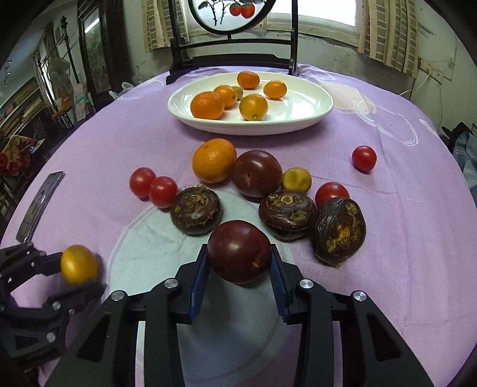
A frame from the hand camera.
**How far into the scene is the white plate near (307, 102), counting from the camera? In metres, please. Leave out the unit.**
0.259

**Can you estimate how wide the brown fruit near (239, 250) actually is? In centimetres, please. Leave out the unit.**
3.9

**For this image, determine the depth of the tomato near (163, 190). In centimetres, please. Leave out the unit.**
14.4

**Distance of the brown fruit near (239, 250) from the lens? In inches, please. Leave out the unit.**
3.8

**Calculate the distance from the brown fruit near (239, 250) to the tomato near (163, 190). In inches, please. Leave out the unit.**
3.4

